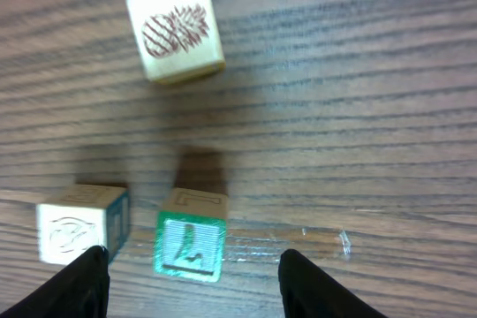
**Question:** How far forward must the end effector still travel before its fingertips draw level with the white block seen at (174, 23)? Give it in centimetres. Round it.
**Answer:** Depth-wise, along the approach, the white block seen at (174, 23) lies in front of the fingers by 4 cm.

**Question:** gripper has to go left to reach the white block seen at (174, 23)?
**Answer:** Yes.

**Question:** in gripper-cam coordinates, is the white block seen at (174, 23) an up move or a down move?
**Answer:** Seen from the hand camera, aiming at the white block seen at (174, 23) calls for a shift up.

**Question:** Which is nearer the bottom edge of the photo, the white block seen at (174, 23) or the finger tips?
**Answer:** The finger tips are nearer the bottom of the photo than the white block seen at (174, 23).

